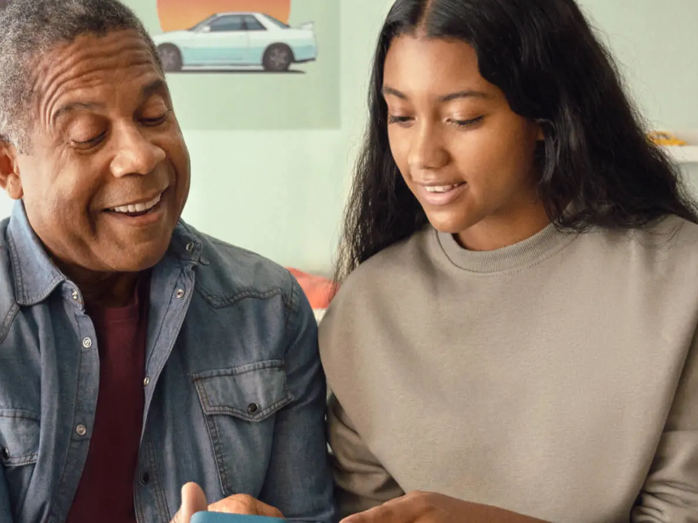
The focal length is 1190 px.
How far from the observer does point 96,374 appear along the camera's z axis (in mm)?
1362

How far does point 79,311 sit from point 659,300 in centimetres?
66

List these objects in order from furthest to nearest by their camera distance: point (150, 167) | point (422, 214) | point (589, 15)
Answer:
1. point (589, 15)
2. point (422, 214)
3. point (150, 167)

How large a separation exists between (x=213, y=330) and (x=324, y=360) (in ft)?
0.47

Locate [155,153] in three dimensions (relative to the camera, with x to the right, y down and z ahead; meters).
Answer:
(-0.21, -0.12, 1.30)

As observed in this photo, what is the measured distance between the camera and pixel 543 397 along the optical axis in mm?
1338

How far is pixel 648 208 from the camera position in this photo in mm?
1421

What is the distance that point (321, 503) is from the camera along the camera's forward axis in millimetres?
1423

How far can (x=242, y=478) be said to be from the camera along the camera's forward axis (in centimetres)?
139

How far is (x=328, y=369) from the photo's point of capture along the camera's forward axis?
1457 mm

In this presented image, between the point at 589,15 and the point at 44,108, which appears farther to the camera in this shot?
the point at 589,15

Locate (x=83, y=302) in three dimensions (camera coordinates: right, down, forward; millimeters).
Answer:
(-313, 48, 1395)

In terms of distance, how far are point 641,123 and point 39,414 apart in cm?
81

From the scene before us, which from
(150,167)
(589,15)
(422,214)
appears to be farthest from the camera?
(589,15)

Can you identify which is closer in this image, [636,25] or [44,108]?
[44,108]

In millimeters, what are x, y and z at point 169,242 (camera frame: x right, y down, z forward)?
(-215, -23, 1422)

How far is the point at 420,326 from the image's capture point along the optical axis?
1432mm

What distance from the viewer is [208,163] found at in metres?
3.25

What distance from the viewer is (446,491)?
1.36 meters

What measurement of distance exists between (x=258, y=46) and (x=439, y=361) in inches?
78.2

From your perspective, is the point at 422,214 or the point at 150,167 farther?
the point at 422,214

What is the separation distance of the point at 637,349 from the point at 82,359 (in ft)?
2.05

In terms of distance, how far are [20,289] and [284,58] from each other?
77.0 inches
